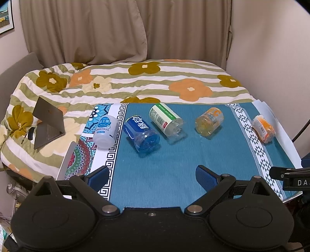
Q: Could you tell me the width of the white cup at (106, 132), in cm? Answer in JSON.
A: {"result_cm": 5.8}
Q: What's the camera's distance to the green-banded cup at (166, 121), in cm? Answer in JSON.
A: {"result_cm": 36.9}
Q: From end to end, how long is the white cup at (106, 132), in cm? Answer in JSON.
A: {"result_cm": 9.6}
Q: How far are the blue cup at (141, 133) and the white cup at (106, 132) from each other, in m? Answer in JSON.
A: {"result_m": 0.091}
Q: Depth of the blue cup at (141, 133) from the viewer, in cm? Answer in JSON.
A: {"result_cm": 33.7}
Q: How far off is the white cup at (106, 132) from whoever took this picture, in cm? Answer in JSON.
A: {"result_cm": 34.8}
